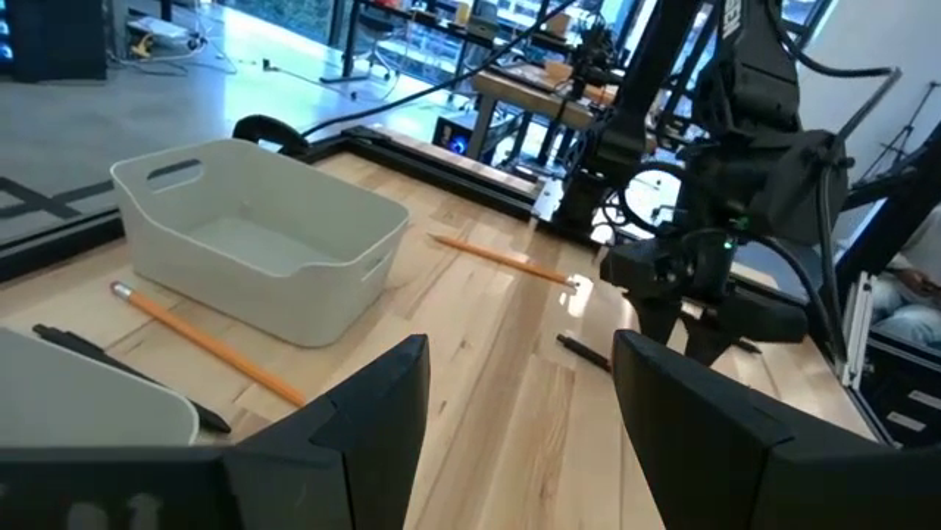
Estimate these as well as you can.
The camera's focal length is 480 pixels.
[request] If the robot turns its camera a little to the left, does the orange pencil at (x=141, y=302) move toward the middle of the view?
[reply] yes
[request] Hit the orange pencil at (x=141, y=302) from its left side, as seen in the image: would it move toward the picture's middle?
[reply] yes
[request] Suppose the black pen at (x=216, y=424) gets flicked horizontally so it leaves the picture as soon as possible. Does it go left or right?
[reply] left
